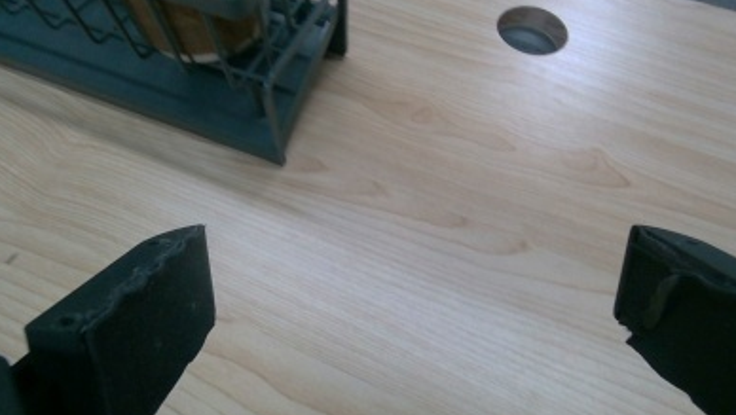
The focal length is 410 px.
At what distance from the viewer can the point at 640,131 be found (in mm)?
247

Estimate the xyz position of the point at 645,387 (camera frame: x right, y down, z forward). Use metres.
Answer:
(0.127, 0.082, 0.182)

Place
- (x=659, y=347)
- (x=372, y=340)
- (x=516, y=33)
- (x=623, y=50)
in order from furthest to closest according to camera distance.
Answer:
(x=516, y=33), (x=623, y=50), (x=372, y=340), (x=659, y=347)

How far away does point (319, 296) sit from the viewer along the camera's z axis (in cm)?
20.2

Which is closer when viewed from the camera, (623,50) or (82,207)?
(82,207)

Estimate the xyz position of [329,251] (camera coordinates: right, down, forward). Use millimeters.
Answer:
(-20, 22, 212)

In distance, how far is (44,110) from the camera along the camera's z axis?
0.251 meters

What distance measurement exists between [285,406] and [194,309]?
121 mm

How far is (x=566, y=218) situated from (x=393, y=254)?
0.097 metres

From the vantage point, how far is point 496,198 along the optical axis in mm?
226

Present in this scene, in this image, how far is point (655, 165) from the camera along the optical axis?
23.7 centimetres

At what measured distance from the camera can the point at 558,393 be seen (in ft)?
0.596

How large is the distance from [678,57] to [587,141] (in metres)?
0.106

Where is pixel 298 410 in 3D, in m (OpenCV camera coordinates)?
(-0.030, 0.089, 0.179)

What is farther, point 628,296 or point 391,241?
point 391,241

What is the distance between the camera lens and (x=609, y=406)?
179 mm

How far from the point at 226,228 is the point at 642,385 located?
21.4cm

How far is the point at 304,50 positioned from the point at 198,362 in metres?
0.170

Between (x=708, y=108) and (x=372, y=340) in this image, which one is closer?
(x=372, y=340)

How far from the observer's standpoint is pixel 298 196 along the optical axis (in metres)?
0.226

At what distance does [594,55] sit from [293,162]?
21.5 cm

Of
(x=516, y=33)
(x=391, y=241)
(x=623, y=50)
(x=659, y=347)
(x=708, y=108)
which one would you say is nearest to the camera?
(x=659, y=347)

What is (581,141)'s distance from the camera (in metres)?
0.244
